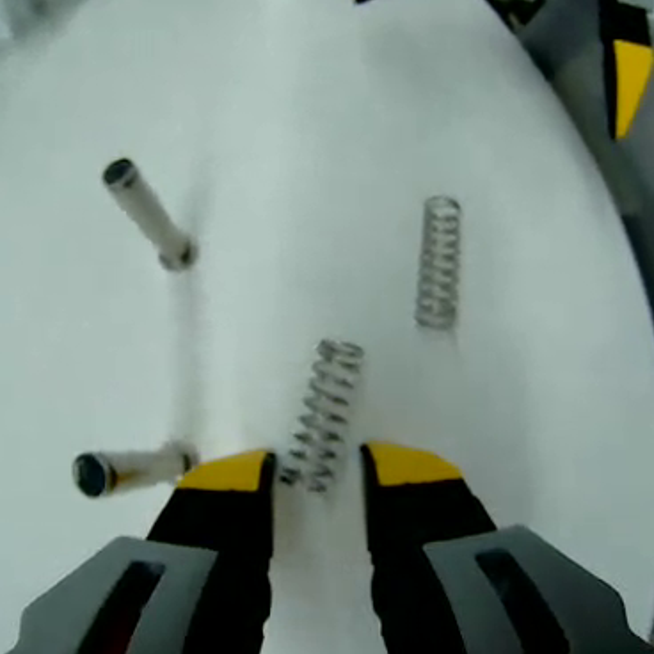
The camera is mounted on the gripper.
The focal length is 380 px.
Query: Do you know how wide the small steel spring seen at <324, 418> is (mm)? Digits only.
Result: 15
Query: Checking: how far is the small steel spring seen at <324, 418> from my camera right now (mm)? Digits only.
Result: 124
